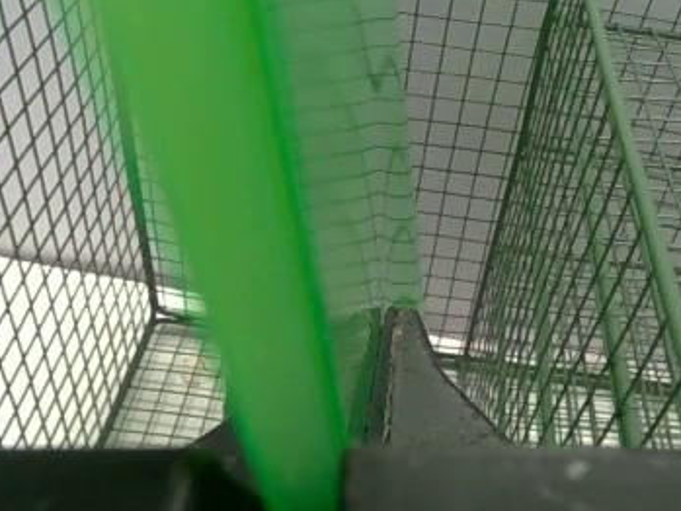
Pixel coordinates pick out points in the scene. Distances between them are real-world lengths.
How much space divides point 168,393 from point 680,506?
0.397m

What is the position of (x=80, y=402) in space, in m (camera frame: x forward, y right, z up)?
(0.371, -0.121, -0.069)

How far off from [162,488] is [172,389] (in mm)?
388

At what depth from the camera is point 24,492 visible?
0.111 feet

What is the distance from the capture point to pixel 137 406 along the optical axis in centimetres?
40.2

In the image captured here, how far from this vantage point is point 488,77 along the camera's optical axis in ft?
1.114

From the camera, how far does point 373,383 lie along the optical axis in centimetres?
10.2

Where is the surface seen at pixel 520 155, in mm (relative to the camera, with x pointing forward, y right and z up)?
(348, 83, 46)

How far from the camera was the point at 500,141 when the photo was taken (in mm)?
359

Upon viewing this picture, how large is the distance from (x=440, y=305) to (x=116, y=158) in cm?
18.9

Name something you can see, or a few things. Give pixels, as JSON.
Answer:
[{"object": "green folder", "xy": [192, 55]}]

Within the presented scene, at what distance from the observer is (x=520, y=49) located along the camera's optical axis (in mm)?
329

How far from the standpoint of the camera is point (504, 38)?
0.327 meters

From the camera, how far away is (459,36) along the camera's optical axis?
0.331 m
